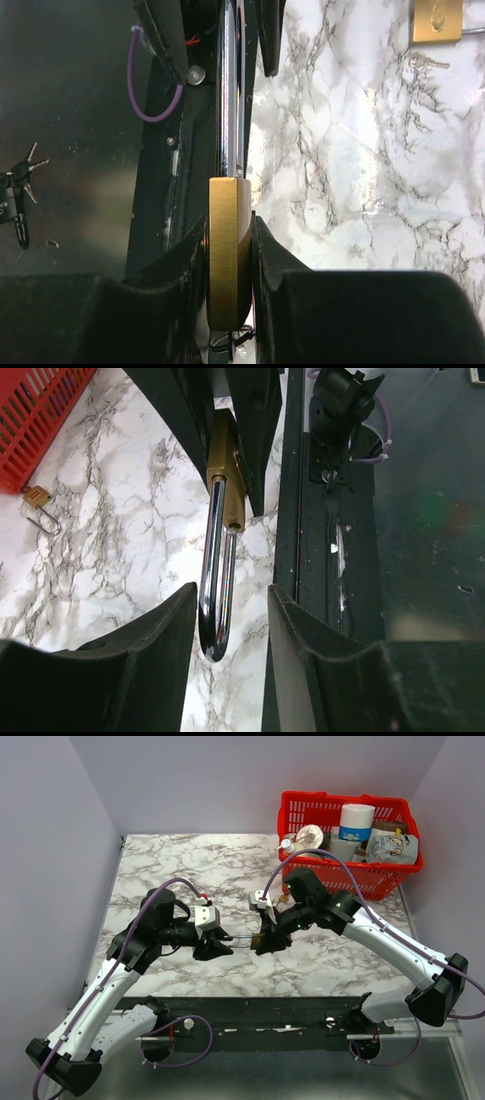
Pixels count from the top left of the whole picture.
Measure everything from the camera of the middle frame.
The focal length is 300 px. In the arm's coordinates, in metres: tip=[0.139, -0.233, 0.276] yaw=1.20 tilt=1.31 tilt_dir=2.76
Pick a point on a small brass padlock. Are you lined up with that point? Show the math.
Small brass padlock: at (36, 497)
Going straight down, the gripper lands at: (227, 653)
Offset right in the image ≈ -0.288 m
Offset up in the image ≈ 0.213 m
Image right, in the arm's axes = (cos(yaw), sin(yaw)) = (cos(1.20), sin(1.20)) = (0.362, 0.932)
Image up, in the arm's axes = (-sin(yaw), cos(yaw)) = (-0.932, 0.362)
Move = offset right × image right + offset up × image up = -0.288 × (0.362, 0.932) + 0.213 × (-0.932, 0.362) = (-0.303, -0.191) m
Target = tip + move = (0.139, -0.233) + (-0.303, -0.191) = (-0.164, -0.424) m
Length of the move = √((-0.303)² + (-0.191)²) = 0.358 m
Lined up (within 0.02 m)? 0.358 ≥ 0.02, so no
